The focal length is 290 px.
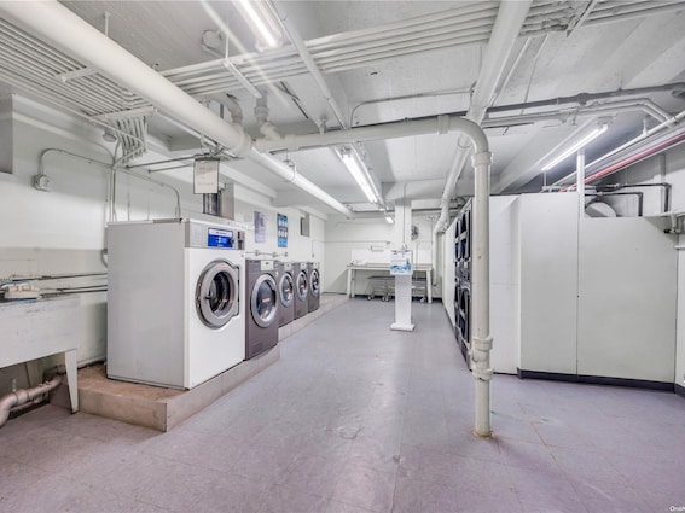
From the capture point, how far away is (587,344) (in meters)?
3.07

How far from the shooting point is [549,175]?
512 centimetres

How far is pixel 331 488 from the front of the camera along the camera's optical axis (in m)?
1.55

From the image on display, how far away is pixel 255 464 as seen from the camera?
169 centimetres

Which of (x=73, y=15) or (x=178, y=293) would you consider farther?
(x=178, y=293)

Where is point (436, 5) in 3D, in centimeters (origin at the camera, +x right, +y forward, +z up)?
(55, 174, 150)

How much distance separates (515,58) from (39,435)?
432 cm

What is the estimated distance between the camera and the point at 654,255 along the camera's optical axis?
298 cm

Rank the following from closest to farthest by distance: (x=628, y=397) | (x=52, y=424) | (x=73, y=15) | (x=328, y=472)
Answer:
(x=73, y=15)
(x=328, y=472)
(x=52, y=424)
(x=628, y=397)

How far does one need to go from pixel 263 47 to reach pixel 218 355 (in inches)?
92.3

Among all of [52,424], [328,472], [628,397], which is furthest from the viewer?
[628,397]

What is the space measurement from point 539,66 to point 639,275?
7.41ft

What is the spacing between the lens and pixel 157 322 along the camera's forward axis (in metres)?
2.24

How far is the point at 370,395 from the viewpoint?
266 centimetres

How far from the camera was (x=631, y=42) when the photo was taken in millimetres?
2052

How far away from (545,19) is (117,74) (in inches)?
86.1

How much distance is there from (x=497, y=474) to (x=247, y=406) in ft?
5.97

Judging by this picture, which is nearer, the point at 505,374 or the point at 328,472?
the point at 328,472

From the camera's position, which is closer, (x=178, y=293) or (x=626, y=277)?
(x=178, y=293)

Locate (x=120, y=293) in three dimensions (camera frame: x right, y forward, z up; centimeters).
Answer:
(-193, 235, -32)

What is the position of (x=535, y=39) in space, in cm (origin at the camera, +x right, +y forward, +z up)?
(130, 203, 148)

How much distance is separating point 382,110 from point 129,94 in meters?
2.20

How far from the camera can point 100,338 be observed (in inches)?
107
